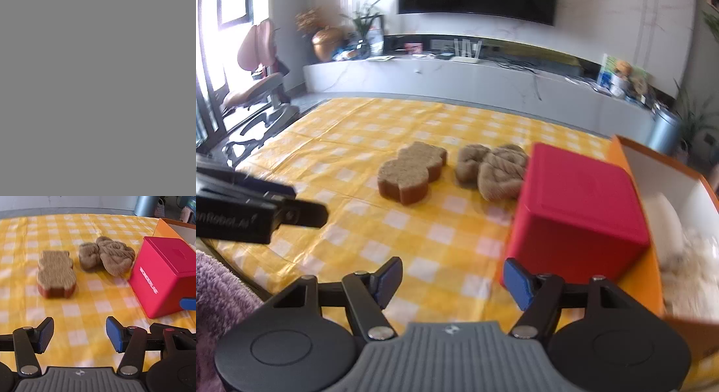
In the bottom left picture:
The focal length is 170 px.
> What's the range from the camera to the brown knitted soft toy seen at (106, 257), in cm? Number only.
35.5
> How far should the jaws open to grab the brown bear-shaped sponge seen at (56, 273), in cm? Number only.
7.3
> I'd like to know which is nearer the camera: the grey bin seen at (147, 199) or the red box seen at (169, 276).
red box
